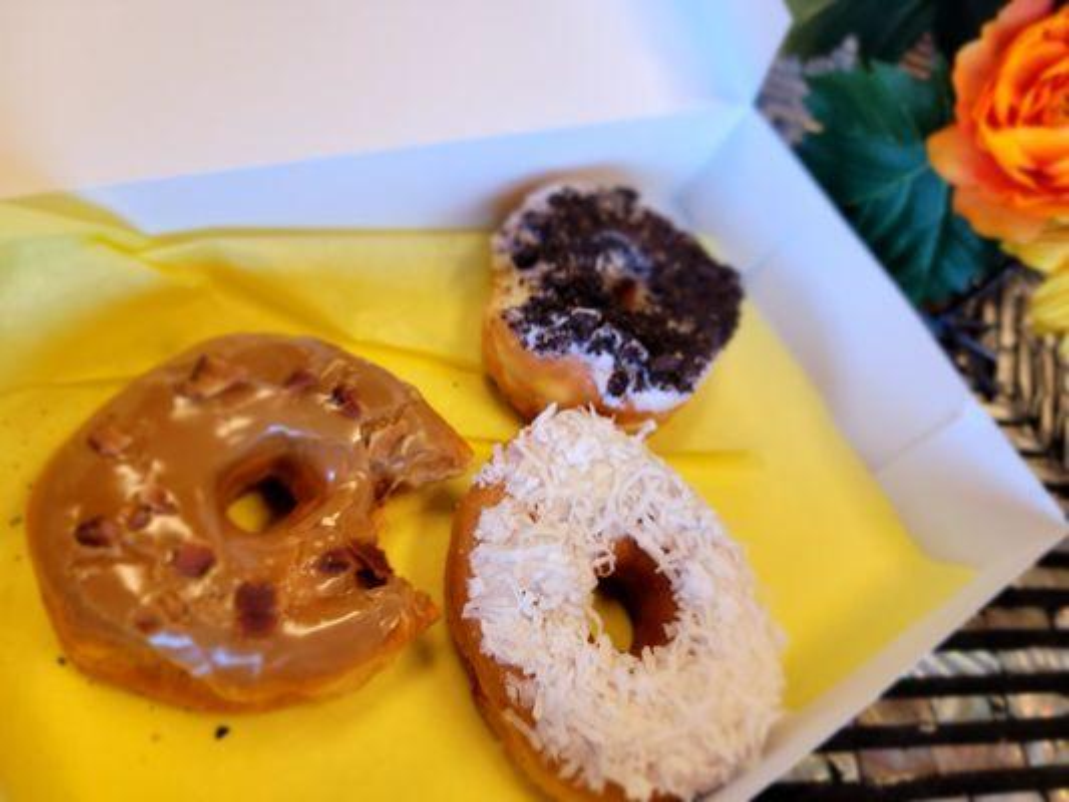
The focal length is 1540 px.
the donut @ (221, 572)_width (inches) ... 3.9
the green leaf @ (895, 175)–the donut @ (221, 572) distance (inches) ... 8.7
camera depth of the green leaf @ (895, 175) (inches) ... 17.2
